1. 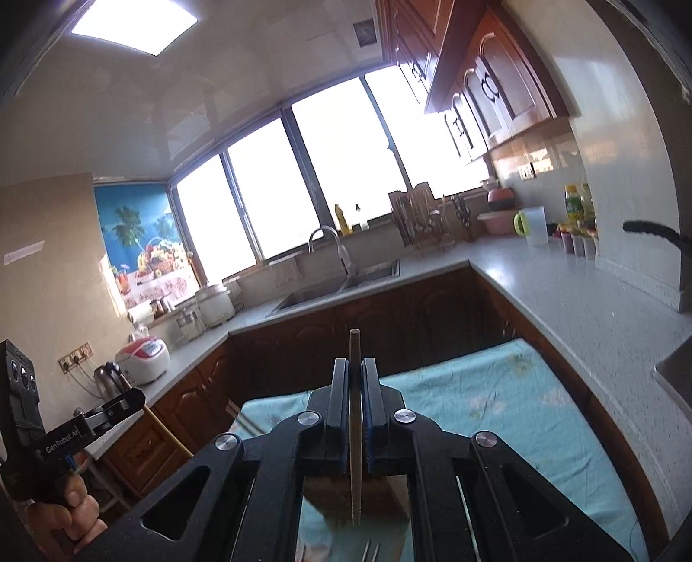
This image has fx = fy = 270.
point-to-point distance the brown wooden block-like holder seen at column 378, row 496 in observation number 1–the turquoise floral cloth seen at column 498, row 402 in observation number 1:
28.5 cm.
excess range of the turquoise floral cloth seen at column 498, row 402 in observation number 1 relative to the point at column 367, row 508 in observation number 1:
13.6 cm.
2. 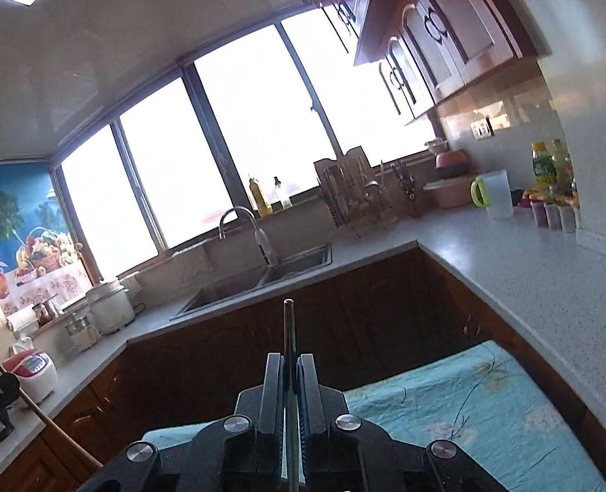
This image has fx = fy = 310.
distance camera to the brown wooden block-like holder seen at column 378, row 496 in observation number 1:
24.9 cm.
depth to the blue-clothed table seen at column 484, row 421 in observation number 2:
33.2 cm.
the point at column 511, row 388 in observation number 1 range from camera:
41.9 cm.
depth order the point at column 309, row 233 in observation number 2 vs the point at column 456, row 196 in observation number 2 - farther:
The point at column 309, row 233 in observation number 2.
